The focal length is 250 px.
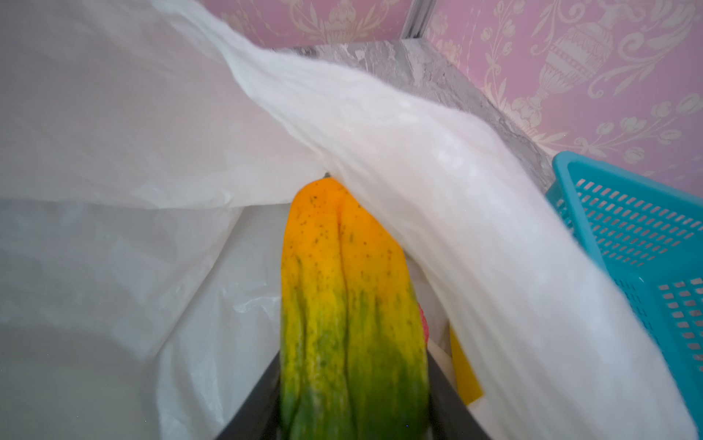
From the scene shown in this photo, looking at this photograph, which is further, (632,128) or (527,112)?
(527,112)

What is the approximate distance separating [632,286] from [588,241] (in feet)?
0.770

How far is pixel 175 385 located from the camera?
0.562ft

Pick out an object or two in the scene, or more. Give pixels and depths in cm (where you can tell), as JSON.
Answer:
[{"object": "yellow slab", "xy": [464, 366]}, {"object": "orange-green mango", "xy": [342, 267], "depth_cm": 7.4}, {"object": "pink-red scrap", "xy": [423, 323]}]

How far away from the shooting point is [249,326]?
0.197 m

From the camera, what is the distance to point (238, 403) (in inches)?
6.83

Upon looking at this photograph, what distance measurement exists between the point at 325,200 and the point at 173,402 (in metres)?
0.189

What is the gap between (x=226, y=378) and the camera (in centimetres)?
17.9

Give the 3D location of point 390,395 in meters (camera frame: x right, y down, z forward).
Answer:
(0.009, 0.043, 0.063)

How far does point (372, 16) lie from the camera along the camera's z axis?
0.536 meters

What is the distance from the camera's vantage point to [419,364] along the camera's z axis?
0.067m

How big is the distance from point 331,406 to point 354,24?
634 millimetres

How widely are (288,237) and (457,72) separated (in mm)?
577

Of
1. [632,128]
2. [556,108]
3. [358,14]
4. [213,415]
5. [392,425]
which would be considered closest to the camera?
[392,425]

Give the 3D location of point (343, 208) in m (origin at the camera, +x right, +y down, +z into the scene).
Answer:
(-0.003, -0.002, 0.079)

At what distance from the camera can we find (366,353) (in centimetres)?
6.6

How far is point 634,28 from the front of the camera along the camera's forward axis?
34.2 centimetres

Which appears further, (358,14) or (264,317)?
(358,14)
